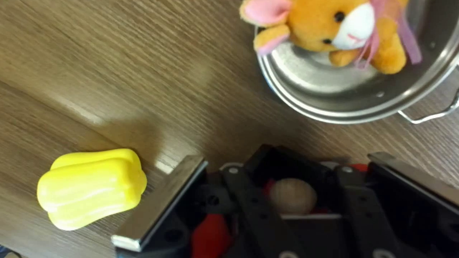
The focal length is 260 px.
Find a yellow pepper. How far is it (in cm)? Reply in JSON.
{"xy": [91, 186], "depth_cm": 15.9}
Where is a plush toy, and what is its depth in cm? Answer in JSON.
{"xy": [356, 29], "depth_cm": 11.0}
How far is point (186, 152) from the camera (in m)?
0.187
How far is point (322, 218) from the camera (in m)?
0.095
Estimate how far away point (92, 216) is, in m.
0.165
